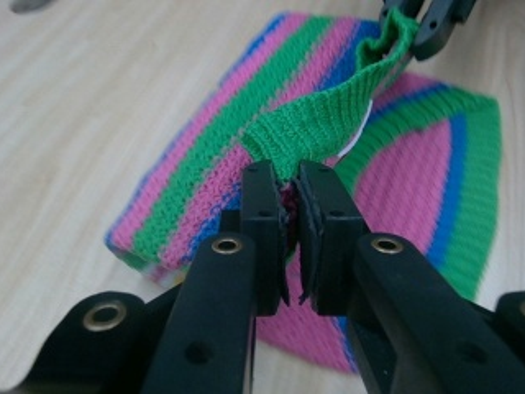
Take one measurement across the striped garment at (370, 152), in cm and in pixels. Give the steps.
Physical span ≈ 16.0 cm
Opposite edges: (172, 144), (499, 158)
Apparent span = √((499 - 172)² + (158 - 144)²) = 327 px
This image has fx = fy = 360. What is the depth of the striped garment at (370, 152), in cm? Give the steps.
Distance = focal length × physical span / apparent span = 360 × 16.0 / 327 = 17.6 cm
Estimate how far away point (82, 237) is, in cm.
18.5
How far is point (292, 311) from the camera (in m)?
0.144
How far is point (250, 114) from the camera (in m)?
0.167
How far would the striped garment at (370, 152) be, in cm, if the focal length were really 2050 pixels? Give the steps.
Distance = focal length × physical span / apparent span = 2050 × 16.0 / 327 = 100.3 cm
